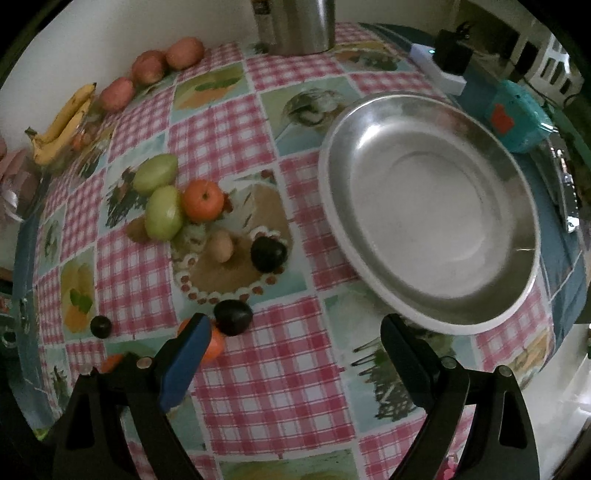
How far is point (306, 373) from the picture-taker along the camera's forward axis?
15.4 cm

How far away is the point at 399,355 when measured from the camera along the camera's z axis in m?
0.085

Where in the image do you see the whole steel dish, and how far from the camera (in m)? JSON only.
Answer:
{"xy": [432, 206], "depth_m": 0.177}

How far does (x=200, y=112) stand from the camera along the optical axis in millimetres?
234

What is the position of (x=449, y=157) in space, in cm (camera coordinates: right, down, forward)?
(16.6, -10.3, 18.6)

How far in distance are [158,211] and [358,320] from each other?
0.185 m

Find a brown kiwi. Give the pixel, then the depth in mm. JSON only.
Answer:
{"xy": [221, 245], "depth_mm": 165}

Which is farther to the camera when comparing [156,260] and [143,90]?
[143,90]

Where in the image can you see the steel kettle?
[295,26]

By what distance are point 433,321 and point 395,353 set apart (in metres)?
0.058

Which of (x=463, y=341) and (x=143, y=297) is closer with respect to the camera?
(x=463, y=341)

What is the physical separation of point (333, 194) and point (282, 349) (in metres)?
0.122

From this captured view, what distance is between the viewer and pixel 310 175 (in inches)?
7.67

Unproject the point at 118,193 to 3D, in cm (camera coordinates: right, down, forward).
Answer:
(-23.0, -7.9, 22.2)

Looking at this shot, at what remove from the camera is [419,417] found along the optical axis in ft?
0.412

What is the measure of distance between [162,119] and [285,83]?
0.591 ft

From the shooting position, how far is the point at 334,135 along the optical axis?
0.166 meters

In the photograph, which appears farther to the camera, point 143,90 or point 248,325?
point 143,90

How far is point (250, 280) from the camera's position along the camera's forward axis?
7.00 inches

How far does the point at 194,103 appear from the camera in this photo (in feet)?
0.790
